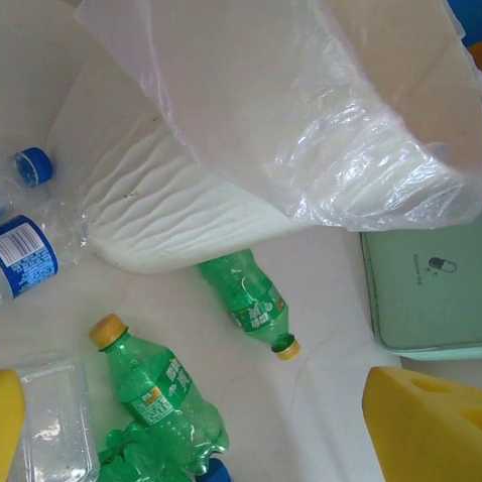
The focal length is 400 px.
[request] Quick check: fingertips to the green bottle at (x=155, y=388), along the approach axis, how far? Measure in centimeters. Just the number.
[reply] 17.4
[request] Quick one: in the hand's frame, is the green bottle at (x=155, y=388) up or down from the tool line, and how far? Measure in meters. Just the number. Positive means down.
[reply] 0.180
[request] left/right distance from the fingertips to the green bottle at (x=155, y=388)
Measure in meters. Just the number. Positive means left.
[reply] 0.028
